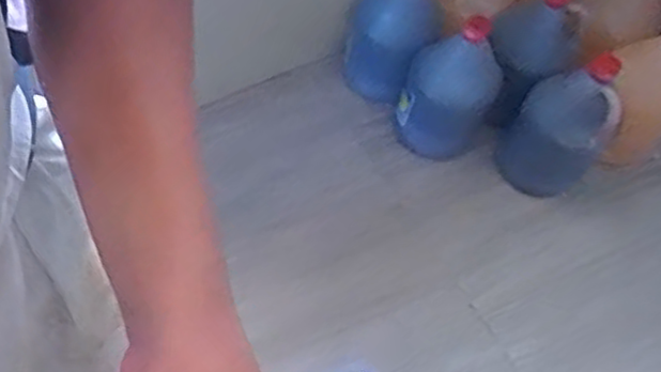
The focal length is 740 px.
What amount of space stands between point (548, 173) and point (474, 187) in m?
0.139

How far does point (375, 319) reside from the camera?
1474mm

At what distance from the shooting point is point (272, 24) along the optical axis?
1660 mm

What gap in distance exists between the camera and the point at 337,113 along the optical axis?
162.6 centimetres

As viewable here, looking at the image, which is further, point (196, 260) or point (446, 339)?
point (446, 339)

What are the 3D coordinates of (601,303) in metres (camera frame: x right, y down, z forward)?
(0.484, 0.221, 1.472)

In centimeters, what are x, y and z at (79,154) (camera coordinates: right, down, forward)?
(-11.0, -1.4, 31.2)

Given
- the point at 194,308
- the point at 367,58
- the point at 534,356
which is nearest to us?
the point at 194,308

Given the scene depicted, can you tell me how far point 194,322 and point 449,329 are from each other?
1.199 meters

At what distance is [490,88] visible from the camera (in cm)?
150.1

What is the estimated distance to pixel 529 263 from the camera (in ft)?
4.879

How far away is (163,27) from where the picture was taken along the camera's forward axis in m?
0.318

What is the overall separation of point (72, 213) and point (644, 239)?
4.342 ft

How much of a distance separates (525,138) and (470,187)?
0.140m

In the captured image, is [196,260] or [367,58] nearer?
[196,260]

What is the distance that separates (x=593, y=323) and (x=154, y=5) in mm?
1293

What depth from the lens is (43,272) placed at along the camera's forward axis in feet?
1.542

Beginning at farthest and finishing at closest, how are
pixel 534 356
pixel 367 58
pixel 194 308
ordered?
pixel 367 58
pixel 534 356
pixel 194 308

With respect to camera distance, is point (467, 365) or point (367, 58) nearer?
point (467, 365)

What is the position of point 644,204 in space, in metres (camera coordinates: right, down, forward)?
(0.598, 0.044, 1.603)

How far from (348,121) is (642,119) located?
0.558 m

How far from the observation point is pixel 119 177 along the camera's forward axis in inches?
11.66

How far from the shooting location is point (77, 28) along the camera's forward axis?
0.992ft
